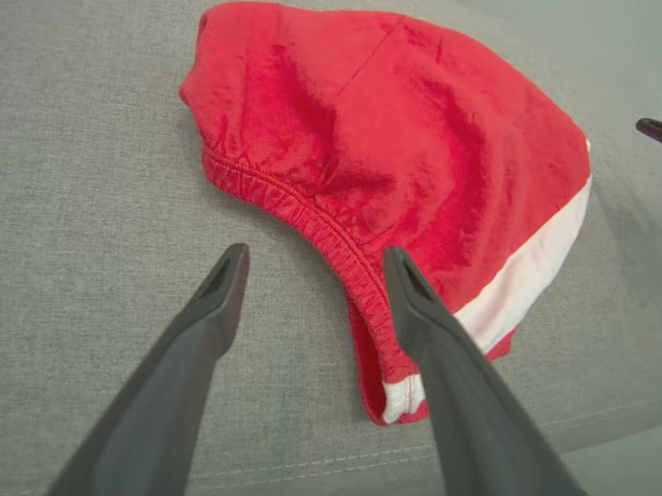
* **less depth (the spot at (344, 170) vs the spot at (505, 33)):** the spot at (344, 170)
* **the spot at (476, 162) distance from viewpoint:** 18.0 centimetres
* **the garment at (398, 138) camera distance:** 16.7 centimetres
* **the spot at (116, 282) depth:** 14.7 centimetres
